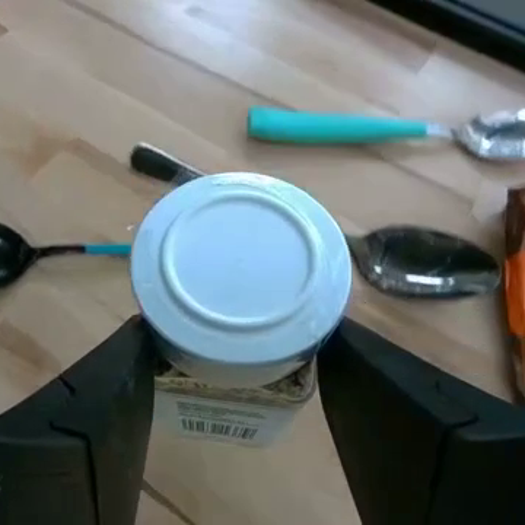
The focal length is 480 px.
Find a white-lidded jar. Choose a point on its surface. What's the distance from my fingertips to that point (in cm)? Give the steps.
Where the fingertips would meet: at (245, 341), depth ≈ 10.9 cm
White-lidded jar: at (241, 282), depth ≈ 9.2 cm
Ahead = object depth - fingertip depth = 9.2 - 10.9 = -1.7 cm
Right of the fingertips ≈ -0.2 cm
Down from the fingertips ≈ -1.4 cm
Distance = sqrt(ahead^2 + right^2 + down^2) = sqrt((-1.7)^2 + (-0.2)^2 + (-1.4)^2) = 2.2 cm
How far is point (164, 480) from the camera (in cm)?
20.6
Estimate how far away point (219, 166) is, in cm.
28.1
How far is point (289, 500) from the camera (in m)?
0.205
